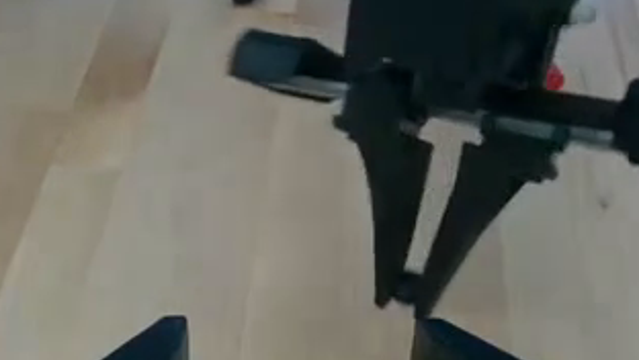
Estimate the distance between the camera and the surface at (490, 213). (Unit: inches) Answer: Approximately 10.2 inches
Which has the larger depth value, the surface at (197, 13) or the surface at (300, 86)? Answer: The surface at (197, 13)
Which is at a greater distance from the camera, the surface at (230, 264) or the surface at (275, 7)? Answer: The surface at (275, 7)
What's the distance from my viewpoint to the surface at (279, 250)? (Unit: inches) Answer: Approximately 15.3 inches
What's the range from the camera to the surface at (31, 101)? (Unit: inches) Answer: Approximately 17.8 inches
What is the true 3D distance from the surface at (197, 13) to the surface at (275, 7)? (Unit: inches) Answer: Approximately 2.4 inches
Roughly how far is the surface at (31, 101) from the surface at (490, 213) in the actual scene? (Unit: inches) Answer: Approximately 13.2 inches
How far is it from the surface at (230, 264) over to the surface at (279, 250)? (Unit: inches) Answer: Approximately 1.2 inches
